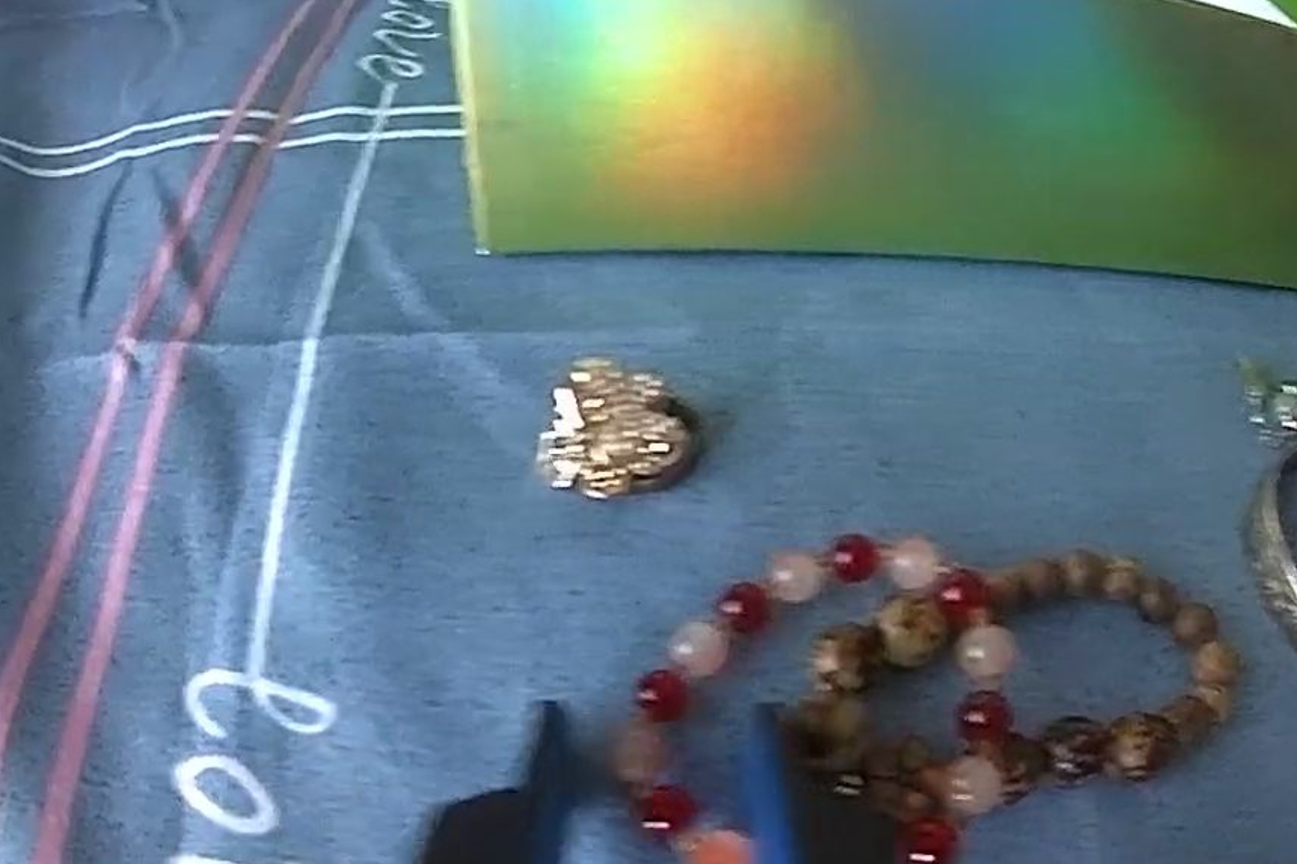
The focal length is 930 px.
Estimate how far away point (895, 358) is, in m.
0.180
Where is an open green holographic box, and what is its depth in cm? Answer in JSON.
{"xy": [956, 128], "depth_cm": 16.8}
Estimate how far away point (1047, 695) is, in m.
0.136
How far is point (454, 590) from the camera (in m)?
0.146
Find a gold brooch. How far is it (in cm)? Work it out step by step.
Position in the image: (617, 430)
Endpoints: (551, 416), (697, 458)
Size in pixels = √((697 - 551)² + (458 - 416)²) = 152 px
Physical size ≈ 2.6 cm
Depth = focal length · physical size / size in pixels = 930 · 2.6 / 152 = 15.9 cm
